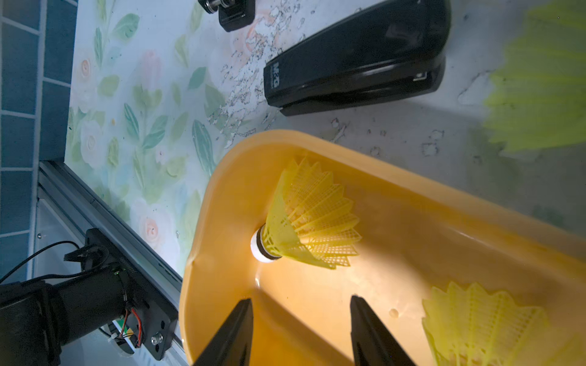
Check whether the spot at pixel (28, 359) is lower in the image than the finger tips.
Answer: yes
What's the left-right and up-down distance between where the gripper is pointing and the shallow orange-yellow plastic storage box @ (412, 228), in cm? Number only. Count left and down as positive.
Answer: (-7.5, -0.7)
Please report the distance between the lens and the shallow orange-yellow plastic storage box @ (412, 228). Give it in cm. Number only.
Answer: 13.2
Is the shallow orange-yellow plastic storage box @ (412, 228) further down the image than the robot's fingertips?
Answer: no
